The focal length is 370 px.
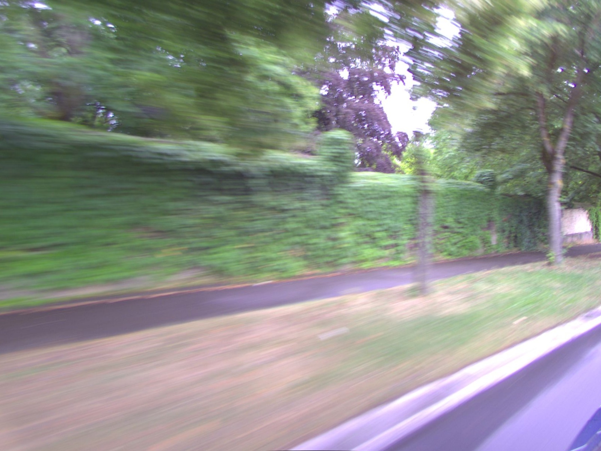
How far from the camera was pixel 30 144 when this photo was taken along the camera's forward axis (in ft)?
17.6

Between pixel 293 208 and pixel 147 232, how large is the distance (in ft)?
10.2

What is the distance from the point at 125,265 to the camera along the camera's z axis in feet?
20.3

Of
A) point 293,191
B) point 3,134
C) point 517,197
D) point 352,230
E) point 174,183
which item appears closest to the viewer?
point 3,134

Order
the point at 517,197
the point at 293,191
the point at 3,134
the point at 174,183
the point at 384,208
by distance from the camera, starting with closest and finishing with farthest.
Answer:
the point at 3,134 → the point at 174,183 → the point at 293,191 → the point at 384,208 → the point at 517,197

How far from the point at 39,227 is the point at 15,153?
3.34 ft

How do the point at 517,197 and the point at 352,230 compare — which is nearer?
the point at 352,230

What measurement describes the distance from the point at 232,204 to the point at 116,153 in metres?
2.24

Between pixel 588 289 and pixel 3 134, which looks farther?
pixel 588 289

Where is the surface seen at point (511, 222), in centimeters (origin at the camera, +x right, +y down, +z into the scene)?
(927, -12, 1608)

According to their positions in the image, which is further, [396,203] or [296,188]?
[396,203]

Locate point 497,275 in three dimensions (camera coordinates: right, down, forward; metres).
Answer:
(4.56, 1.12, 8.45)

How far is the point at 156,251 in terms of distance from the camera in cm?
660

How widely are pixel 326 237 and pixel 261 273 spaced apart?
2.11 meters

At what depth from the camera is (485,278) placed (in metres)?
8.30

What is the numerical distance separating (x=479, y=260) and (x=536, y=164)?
609 centimetres

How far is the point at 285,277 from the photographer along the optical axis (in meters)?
8.06

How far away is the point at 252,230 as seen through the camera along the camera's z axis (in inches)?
296

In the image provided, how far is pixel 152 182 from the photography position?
6454 millimetres

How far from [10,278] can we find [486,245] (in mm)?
14948

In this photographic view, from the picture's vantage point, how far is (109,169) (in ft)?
19.9

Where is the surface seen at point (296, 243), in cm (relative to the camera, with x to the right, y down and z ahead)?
(-9, 40, 858)

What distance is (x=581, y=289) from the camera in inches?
275
